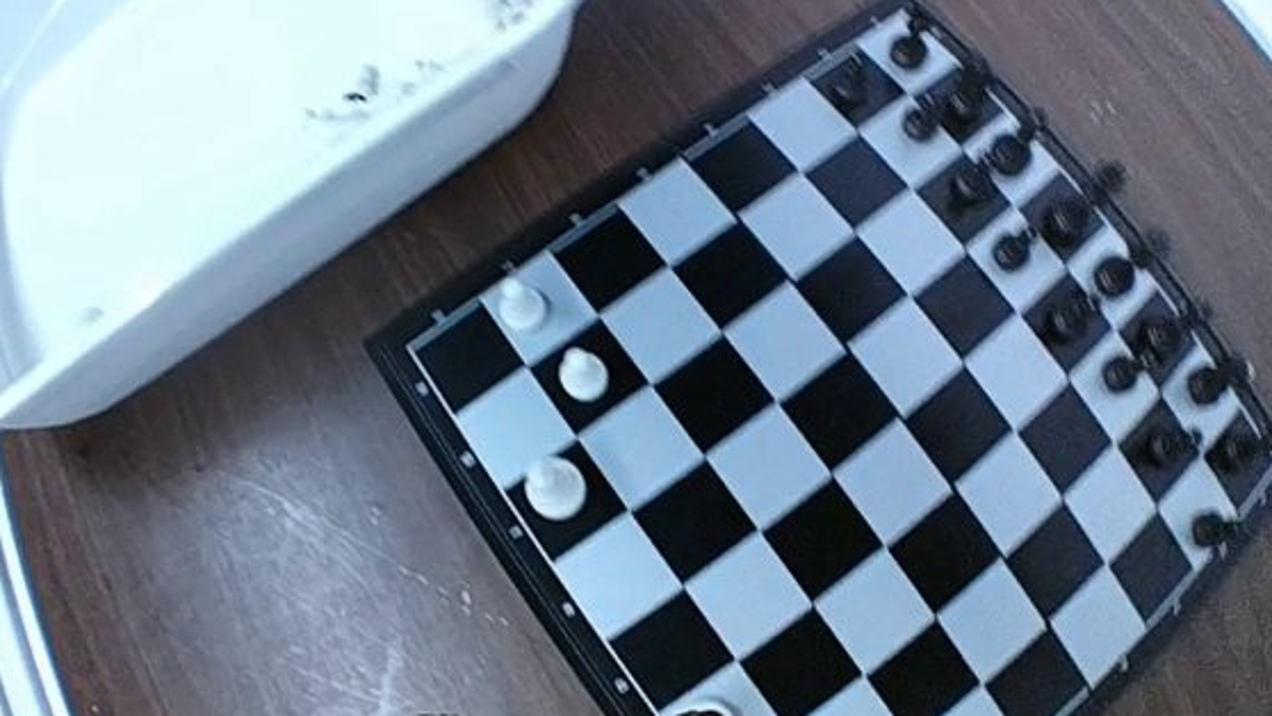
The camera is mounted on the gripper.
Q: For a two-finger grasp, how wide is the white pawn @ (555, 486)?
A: 21 mm
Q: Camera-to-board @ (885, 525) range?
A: 242 mm
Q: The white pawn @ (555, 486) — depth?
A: 256 mm
